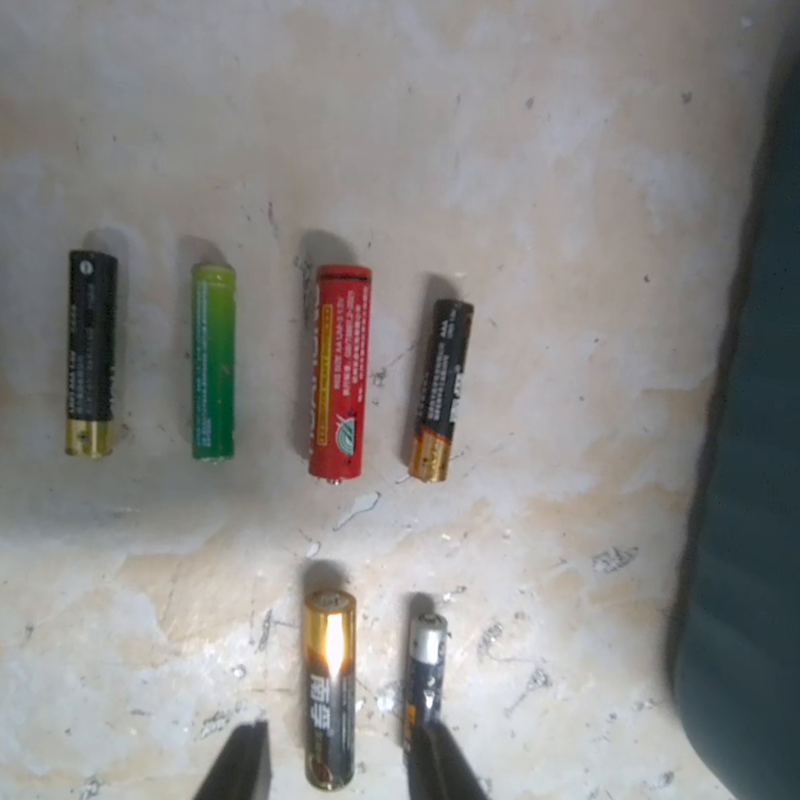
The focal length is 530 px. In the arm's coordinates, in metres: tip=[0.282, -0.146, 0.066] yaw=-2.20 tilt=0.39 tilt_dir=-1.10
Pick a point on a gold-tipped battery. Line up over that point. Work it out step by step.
Gold-tipped battery: pixel (329, 669)
Spot straight below the gripper: (324, 635)
Error right in the image ≈ 0.001 m
Error up in the image ≈ -0.009 m
Image right, in the arm's axes = (cos(yaw), sin(yaw)) = (cos(-2.20), sin(-2.20)) = (-0.589, -0.808)
Image up, in the arm's axes = (-sin(yaw), cos(yaw)) = (0.808, -0.589)
Move = error right × image right + error up × image up = 0.001 × (-0.589, -0.808) + (-0.009) × (0.808, -0.589) = (-0.008, 0.004) m
New position = tip + move = (0.282, -0.146) + (-0.008, 0.004) = (0.274, -0.142) m
Distance to move = √((-0.008)² + 0.004²) = 0.009 m
Lined up before moving (within 0.02 m)? 0.009 < 0.02, so yes
